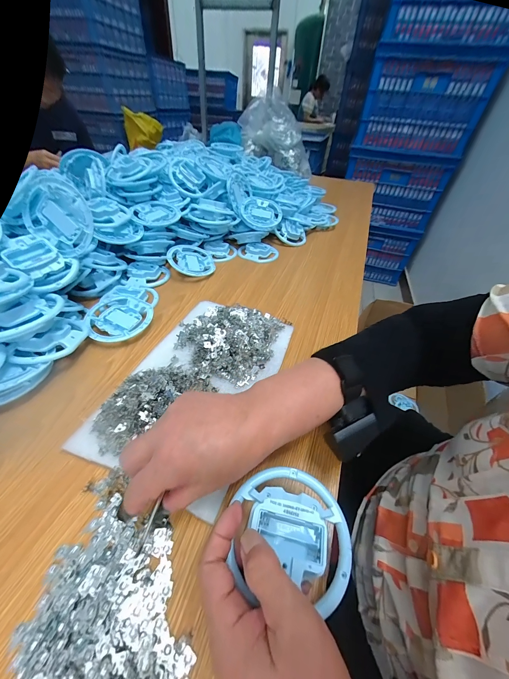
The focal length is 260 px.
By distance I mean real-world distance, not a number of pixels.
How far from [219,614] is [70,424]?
26.2 centimetres

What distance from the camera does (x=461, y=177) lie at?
1464 mm

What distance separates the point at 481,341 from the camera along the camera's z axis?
0.233 metres

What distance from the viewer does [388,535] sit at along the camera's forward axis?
0.285m

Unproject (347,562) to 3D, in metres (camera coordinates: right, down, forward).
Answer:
(0.074, 0.176, 0.203)

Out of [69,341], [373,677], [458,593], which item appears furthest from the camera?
[69,341]

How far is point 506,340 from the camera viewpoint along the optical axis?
216 millimetres

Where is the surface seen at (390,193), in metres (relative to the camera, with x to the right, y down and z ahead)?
(0.829, -0.892, 1.564)

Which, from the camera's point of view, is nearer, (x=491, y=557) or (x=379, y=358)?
(x=491, y=557)

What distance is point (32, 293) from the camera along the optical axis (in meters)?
0.354

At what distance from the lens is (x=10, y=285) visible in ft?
0.996

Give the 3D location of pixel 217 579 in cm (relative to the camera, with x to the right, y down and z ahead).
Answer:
(-2.5, 16.4, 17.5)

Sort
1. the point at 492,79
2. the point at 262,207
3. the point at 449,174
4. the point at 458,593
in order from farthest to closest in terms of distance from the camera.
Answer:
the point at 449,174, the point at 492,79, the point at 262,207, the point at 458,593

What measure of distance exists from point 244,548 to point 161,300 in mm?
431

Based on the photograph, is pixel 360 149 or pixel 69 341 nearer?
pixel 69 341

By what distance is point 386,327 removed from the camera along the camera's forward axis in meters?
0.337

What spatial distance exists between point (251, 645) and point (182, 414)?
0.470 ft

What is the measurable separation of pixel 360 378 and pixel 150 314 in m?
0.346

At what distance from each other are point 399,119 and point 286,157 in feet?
1.938

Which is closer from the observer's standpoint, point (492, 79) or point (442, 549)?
point (442, 549)

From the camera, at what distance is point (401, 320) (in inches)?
12.95

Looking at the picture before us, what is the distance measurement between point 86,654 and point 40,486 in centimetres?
14.7

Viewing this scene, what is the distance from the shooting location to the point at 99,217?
488mm
